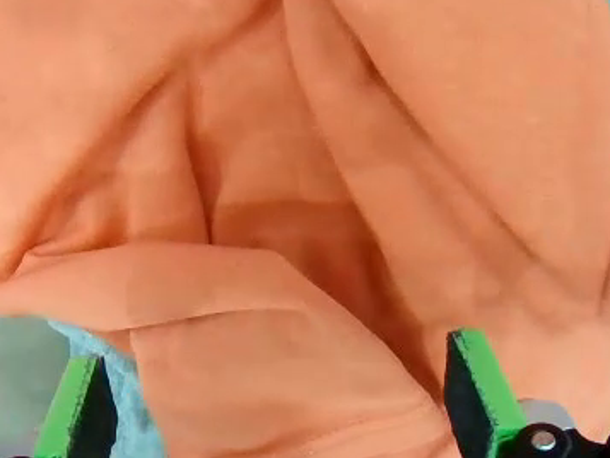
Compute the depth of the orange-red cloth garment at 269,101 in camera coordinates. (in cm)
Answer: approximately 16.1 cm
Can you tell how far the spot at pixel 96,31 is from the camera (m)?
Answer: approximately 0.143 m
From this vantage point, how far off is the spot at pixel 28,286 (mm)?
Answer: approximately 168 mm
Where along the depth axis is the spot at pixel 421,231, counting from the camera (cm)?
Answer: approximately 15.9 cm
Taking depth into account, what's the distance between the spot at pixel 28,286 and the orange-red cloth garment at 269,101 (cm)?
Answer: approximately 8.8 cm
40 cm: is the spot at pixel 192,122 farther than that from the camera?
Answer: no
